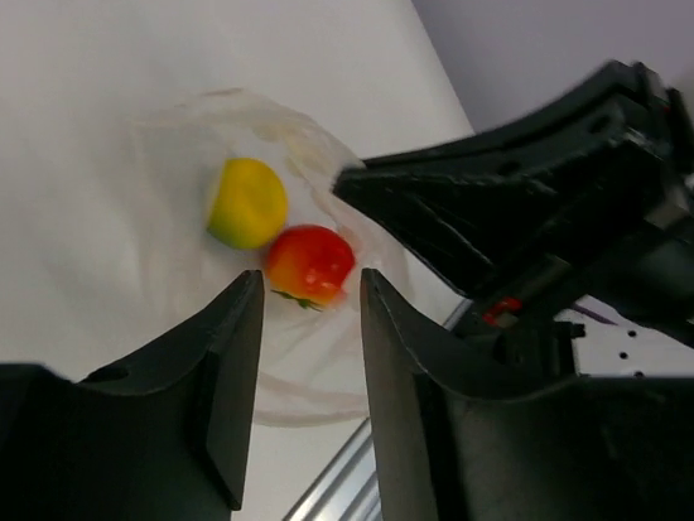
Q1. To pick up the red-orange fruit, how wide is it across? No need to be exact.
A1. 7 centimeters

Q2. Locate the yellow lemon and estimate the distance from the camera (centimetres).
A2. x=247, y=202, 38 centimeters

